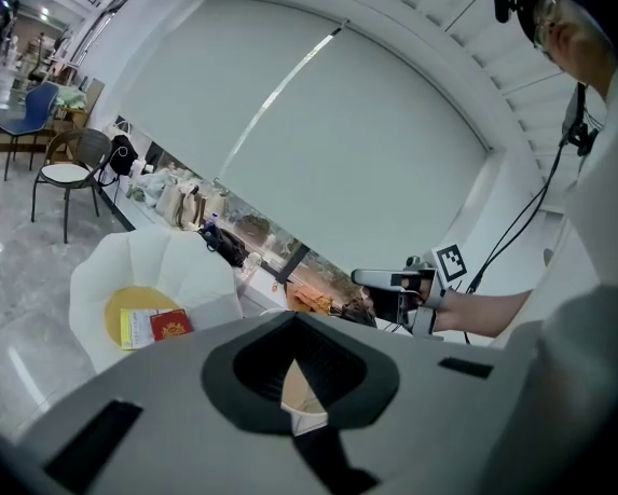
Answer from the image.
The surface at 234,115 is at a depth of 0.906 meters.
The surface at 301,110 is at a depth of 0.922 meters.
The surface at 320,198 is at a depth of 1.092 meters.
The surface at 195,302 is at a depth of 0.712 meters.
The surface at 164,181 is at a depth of 0.836 meters.
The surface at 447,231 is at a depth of 1.196 meters.
